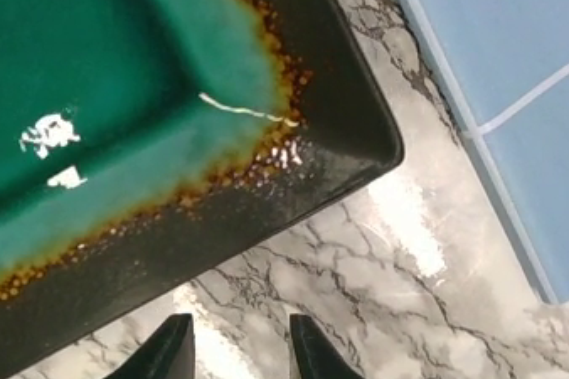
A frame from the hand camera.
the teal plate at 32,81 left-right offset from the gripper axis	6.0 centimeters left
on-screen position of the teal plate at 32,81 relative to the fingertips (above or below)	above
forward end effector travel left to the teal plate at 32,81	7.5 centimeters
